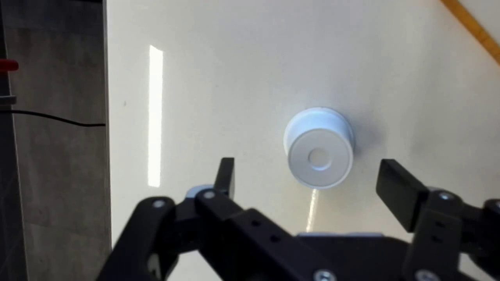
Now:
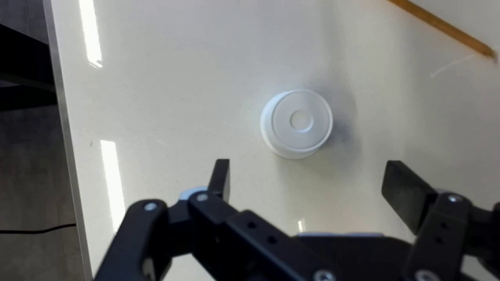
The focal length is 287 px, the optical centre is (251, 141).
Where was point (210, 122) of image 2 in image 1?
[237, 116]
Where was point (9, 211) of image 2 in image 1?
[62, 95]
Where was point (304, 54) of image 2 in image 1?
[352, 73]
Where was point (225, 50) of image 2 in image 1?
[270, 47]
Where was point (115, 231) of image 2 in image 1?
[135, 184]
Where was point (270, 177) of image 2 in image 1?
[280, 182]
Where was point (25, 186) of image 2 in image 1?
[77, 76]
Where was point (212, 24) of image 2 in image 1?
[264, 15]
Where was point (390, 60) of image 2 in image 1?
[445, 105]
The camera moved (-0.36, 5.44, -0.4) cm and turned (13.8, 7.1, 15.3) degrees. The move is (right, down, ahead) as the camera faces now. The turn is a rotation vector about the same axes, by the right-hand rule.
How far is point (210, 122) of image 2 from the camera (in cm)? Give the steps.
In image 1: (237, 116)
Lens distortion: small
Corrected for the turn = (237, 116) rotated by (-13.8, -7.1, -15.3) degrees = (204, 195)
Shift in y = 195 - 122 = 73 px
Pixels from centre = 195 - 141 = 54 px
Depth = (focal length * move down - pixels from centre * move ahead) / shift = (287 * 5.44 - 54 * (-0.4)) / 73 = (1561.28 - (-21.6)) / 73 = 1582.88 / 73 = 21.7 cm
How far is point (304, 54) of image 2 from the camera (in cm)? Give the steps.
In image 1: (352, 73)
Lens distortion: small
Corrected for the turn = (352, 73) rotated by (-13.8, -7.1, -15.3) degrees = (300, 126)
Shift in y = 126 - 54 = 72 px
Pixels from centre = 126 - 141 = -15 px
Depth = (focal length * move down - pixels from centre * move ahead) / shift = (287 * 5.44 - (-15) * (-0.4)) / 72 = (1561.28 - 6) / 72 = 1555.28 / 72 = 21.6 cm
